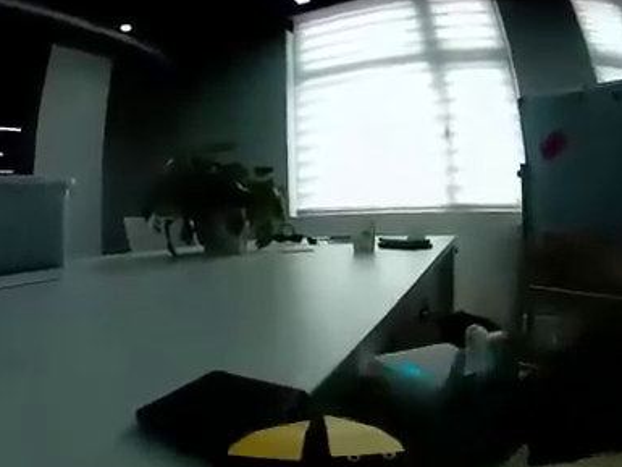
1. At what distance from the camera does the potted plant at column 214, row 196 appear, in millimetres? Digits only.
859
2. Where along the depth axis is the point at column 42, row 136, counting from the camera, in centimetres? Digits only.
213.2
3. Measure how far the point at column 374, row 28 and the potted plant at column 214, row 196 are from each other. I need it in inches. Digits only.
72.4
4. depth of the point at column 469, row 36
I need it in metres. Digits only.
1.704
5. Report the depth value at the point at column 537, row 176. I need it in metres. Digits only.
1.174
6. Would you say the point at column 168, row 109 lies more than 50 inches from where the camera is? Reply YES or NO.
YES
